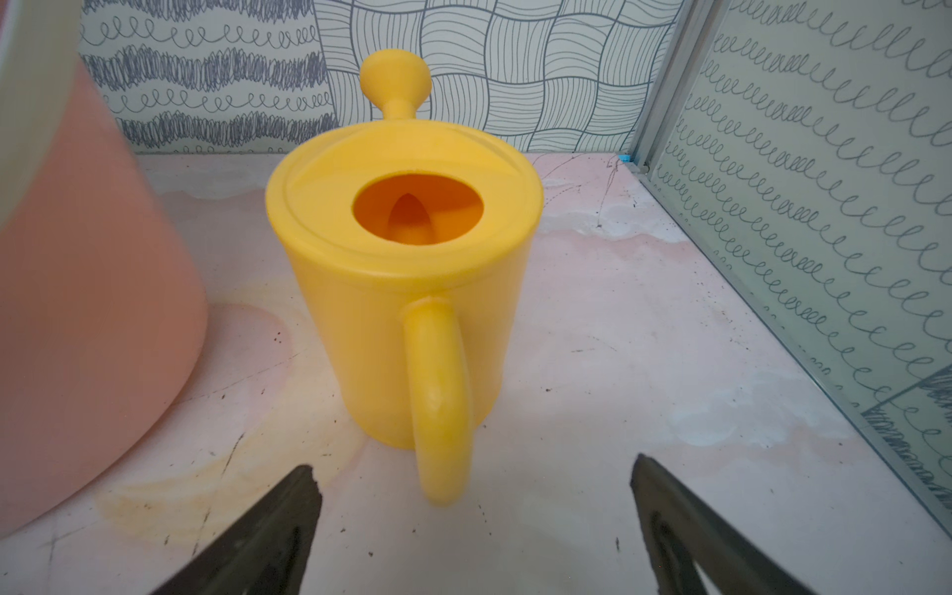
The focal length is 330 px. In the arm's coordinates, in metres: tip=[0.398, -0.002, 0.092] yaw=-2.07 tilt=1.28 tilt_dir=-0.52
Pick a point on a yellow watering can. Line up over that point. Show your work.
Yellow watering can: pixel (401, 288)
Going straight down, the gripper lands at: (473, 480)
Gap right in the picture: about -0.023 m
Gap up in the picture: about 0.031 m
Picture right, in the arm's axes = (cos(yaw), sin(yaw)) = (cos(-2.07), sin(-2.07)) = (-0.479, -0.878)
Picture up, in the arm's axes = (-sin(yaw), cos(yaw)) = (0.878, -0.479)
Move = gap right * picture right + gap up * picture up = -0.023 * (-0.479, -0.878) + 0.031 * (0.878, -0.479) = (0.038, 0.005) m
Target = tip + move = (0.398, -0.002) + (0.038, 0.005) = (0.436, 0.003) m
Length of the move = sqrt(0.038^2 + 0.005^2) = 0.038 m
Lined up already (within 0.02 m)? 0.038 >= 0.02, so no
